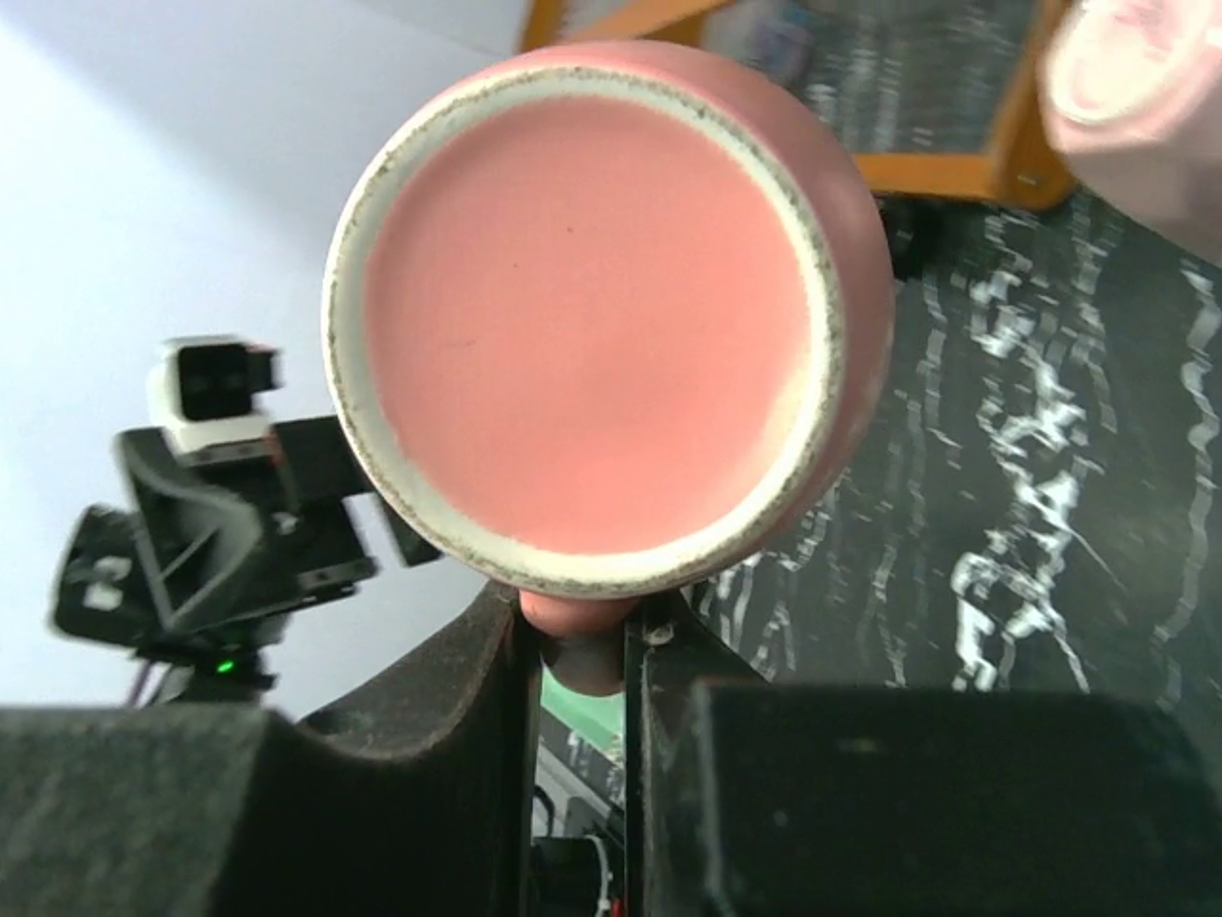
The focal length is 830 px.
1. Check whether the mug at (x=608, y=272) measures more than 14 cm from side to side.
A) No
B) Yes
A)
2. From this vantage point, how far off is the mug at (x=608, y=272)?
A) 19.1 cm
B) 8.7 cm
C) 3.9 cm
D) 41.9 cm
B)
